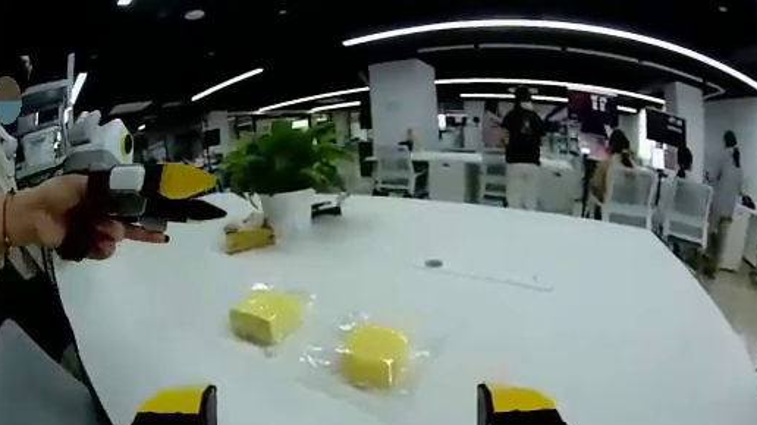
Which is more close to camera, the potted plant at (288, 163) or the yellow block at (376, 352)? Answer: yellow block
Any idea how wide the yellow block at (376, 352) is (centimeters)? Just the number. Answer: 7.5
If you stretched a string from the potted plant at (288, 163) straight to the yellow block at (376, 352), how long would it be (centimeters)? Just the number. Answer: 60.9
